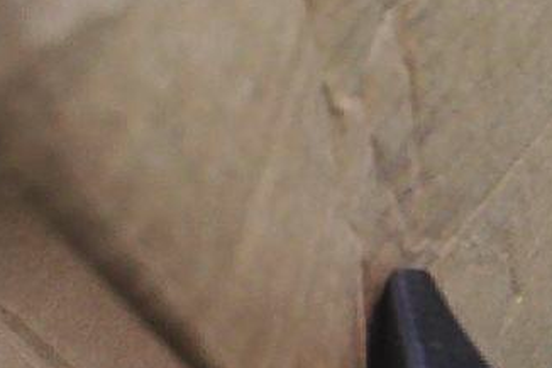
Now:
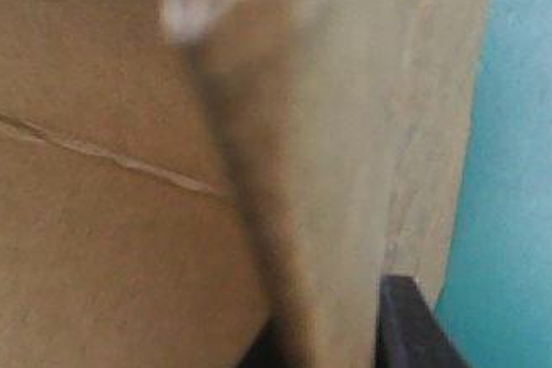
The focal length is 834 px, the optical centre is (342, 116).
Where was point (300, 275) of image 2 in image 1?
moved
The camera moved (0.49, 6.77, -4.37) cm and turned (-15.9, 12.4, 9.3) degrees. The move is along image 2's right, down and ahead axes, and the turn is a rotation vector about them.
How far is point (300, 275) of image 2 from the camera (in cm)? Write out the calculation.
In image 1: it moved, so can't triangulate
Depth by eye ≈ 8.2 cm
